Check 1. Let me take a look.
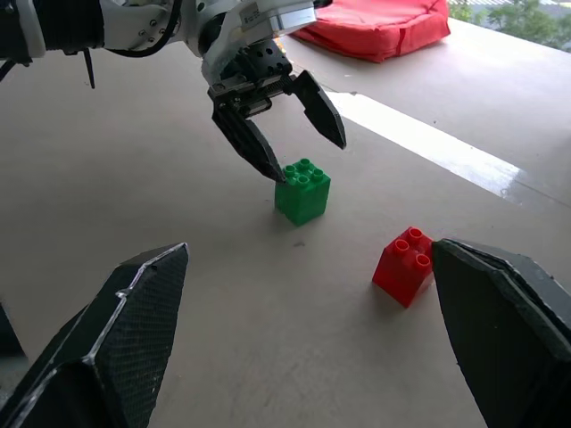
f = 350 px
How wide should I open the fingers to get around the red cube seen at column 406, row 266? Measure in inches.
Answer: roughly 1.4 inches
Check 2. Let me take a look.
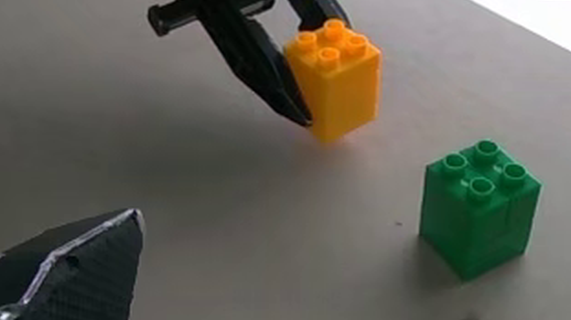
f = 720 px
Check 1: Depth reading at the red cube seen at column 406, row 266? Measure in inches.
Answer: The depth is 8.4 inches.
